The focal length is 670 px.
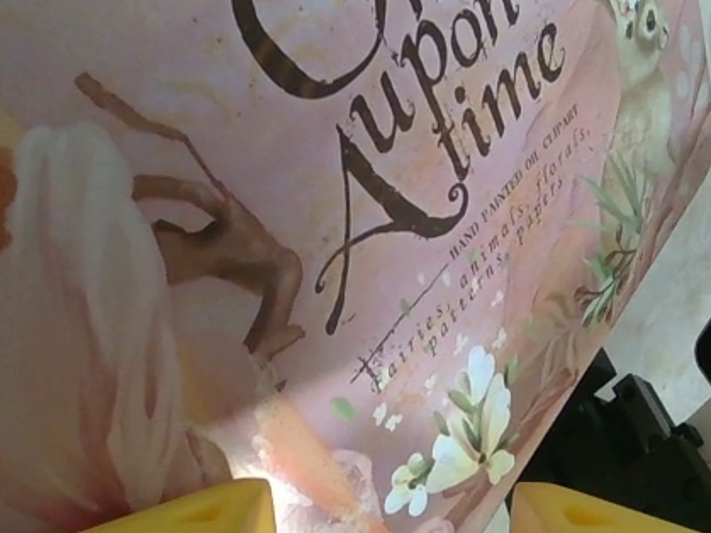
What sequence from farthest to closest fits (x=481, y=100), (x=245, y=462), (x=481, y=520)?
(x=481, y=520) → (x=481, y=100) → (x=245, y=462)

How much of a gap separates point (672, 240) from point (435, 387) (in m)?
0.33

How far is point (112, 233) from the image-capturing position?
0.244ft

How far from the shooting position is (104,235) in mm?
74

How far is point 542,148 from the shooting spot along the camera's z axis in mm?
131

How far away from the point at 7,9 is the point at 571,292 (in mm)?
120

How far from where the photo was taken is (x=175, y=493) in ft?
0.28

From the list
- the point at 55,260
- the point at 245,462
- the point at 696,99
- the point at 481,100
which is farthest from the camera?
the point at 696,99

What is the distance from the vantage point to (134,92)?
0.07 metres

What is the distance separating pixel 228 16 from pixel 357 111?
2.3 cm

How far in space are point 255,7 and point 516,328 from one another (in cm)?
8.3

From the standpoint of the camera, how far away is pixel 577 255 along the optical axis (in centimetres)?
14.7

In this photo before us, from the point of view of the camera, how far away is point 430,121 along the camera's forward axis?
107 mm

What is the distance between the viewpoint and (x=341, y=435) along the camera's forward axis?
0.11 m

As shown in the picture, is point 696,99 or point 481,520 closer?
point 481,520

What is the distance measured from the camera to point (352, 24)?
0.303 feet

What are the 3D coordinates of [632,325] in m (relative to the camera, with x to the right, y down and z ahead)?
(0.160, 0.034, 0.378)

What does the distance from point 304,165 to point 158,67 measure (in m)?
0.02

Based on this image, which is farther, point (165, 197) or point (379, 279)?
point (379, 279)

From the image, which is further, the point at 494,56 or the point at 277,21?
the point at 494,56

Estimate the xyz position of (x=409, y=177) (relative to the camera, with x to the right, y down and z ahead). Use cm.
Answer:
(0.9, -1.4, 10.6)

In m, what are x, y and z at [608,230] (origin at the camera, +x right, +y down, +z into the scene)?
(0.060, -0.009, 0.154)
